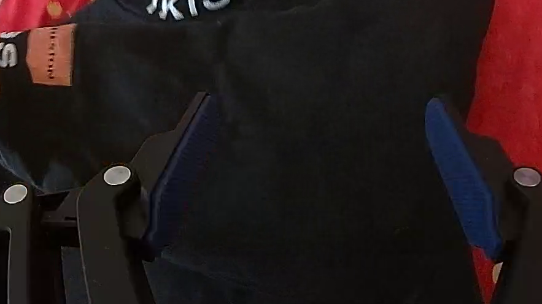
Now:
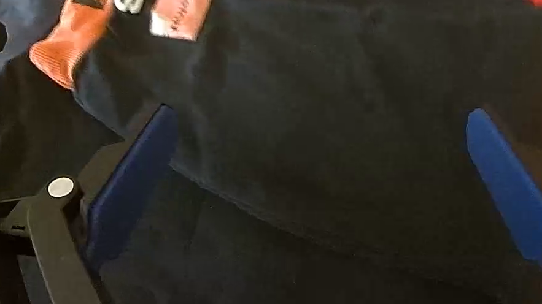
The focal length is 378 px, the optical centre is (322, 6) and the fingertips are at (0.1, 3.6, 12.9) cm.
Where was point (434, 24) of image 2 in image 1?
[289, 20]
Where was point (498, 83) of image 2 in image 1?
[373, 70]
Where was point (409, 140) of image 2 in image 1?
[277, 154]
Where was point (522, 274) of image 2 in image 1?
[425, 286]
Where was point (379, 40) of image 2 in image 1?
[234, 50]
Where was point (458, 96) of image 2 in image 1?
[329, 94]
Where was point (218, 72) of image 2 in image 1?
[100, 113]
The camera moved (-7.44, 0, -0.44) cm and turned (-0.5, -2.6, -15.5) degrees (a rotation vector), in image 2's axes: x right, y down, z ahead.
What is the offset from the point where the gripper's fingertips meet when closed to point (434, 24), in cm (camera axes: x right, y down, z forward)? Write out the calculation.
Same point in image 1: (289, 20)
Lens distortion: small
With the camera's turn undone = (289, 20) rotated by (0.5, 2.6, 15.5) degrees = (304, 10)
Parallax in x = 304 − 434 = -130 px
Pixels from centre = 304 − 322 = -18 px
Depth = (focal length × move right − pixels from centre × move ahead) / parallax = (378 × (-7.44) − (-18) × (-0.44)) / (-130) = (-2812.32 − 7.92) / (-130) = -2820.24 / (-130) = 21.7 cm
Right of the camera ≈ 6.7 cm
Down from the camera ≈ 1.1 cm
From the fingertips = (right, down, depth) − fingertips = (6.7, 1.1, 21.7) − (0.1, 3.6, 12.9) = (6.6, -2.5, 8.8) cm
Is that point where the fingertips would close? no
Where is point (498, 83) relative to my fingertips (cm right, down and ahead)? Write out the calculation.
Same point in image 1: (373, 70)
Lens distortion: too large to triangulate
Depth ≈ 18.2 cm
Right of the camera ≈ 9.3 cm
Down from the camera ≈ 4.1 cm
From the fingertips = (right, down, depth) − fingertips = (9.3, 4.1, 18.2) − (0.1, 3.6, 12.9) = (9.2, 0.5, 5.3) cm
Is that point where the fingertips would close? no
